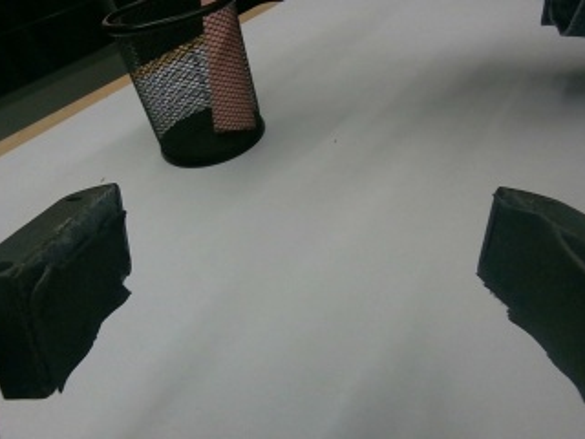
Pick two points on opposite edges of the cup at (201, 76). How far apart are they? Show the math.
Physical span ≈ 7.9 cm
Edges: (135, 91), (250, 66)
Span in the image = √((250 - 135)² + (91 - 66)²) = 118 px
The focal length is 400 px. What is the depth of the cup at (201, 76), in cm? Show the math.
Distance = focal length × physical span / span in the image = 400 × 7.9 / 118 = 26.8 cm
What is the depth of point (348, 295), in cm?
17.8
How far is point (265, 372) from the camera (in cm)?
15.7
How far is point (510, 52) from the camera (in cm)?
34.5
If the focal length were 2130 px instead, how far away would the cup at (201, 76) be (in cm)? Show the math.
Distance = focal length × physical span / span in the image = 2130 × 7.9 / 118 = 142.6 cm
